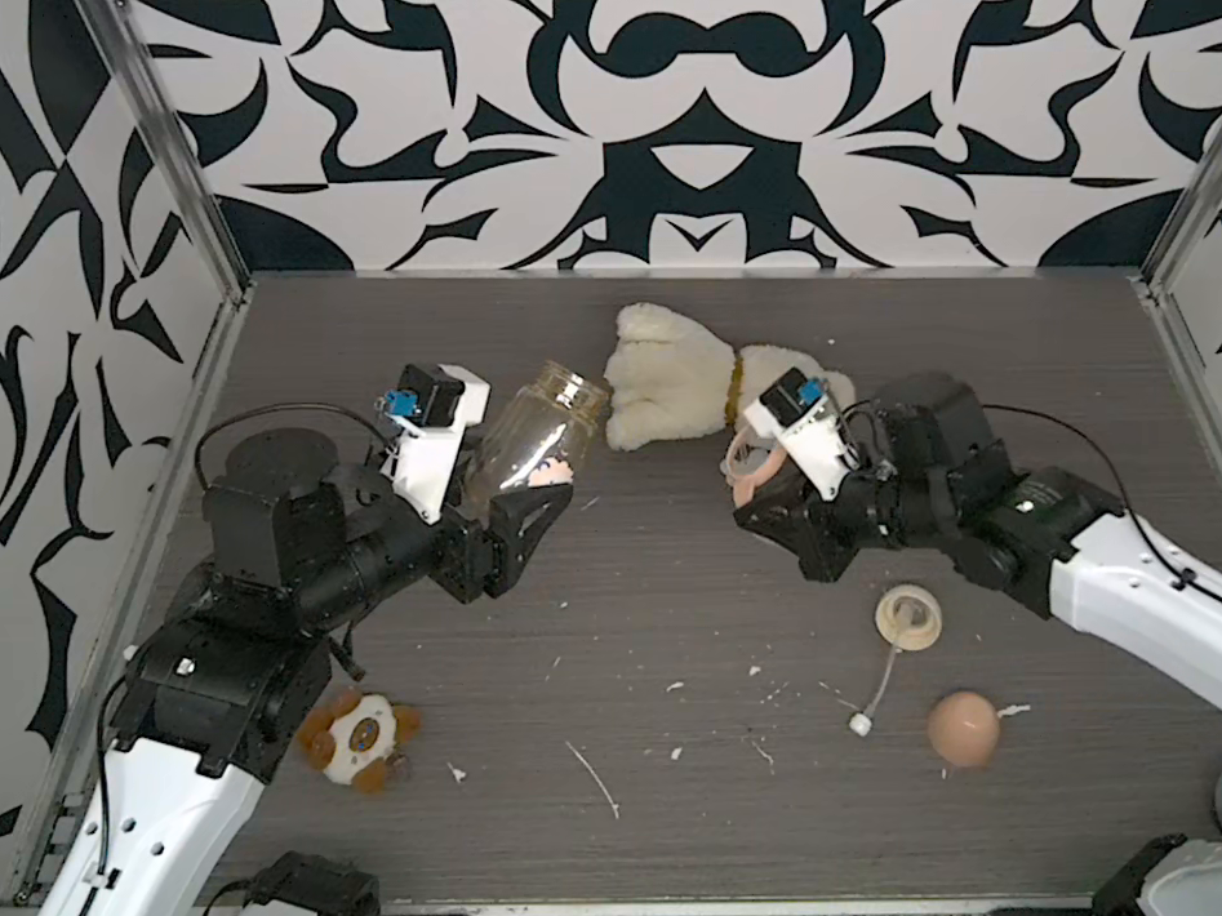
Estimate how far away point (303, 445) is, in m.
0.53
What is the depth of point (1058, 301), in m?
1.25
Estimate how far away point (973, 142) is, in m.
1.14
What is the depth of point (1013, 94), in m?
1.09
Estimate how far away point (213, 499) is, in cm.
49.2
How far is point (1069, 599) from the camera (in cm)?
56.0
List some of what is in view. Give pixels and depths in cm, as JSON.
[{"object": "pink bottle cap", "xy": [963, 729], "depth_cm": 84.1}]
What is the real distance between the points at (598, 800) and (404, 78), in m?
0.75
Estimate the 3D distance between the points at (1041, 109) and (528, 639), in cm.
80.0
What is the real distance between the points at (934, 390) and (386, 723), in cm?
55.5
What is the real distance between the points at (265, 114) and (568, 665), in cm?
68.8
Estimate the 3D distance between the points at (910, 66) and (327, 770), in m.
0.90
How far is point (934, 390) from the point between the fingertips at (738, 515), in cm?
22.5
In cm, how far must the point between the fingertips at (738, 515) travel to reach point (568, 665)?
25.0
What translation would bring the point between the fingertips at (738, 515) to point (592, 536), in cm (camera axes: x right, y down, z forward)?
-13.2, 5.2, 21.6
